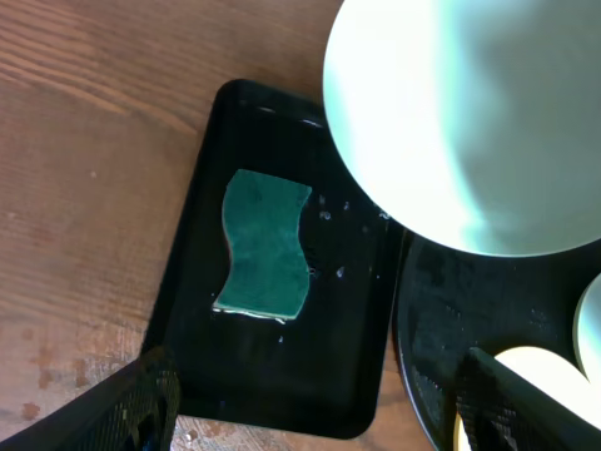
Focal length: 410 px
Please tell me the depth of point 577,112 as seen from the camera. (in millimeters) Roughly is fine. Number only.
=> 196
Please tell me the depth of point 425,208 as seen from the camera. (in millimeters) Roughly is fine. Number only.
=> 256
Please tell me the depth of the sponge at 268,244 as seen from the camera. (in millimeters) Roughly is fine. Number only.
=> 345
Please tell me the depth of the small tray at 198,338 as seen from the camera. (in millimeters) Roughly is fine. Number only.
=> 338
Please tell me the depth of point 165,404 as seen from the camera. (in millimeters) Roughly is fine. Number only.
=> 92
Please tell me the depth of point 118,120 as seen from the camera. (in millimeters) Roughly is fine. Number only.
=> 362
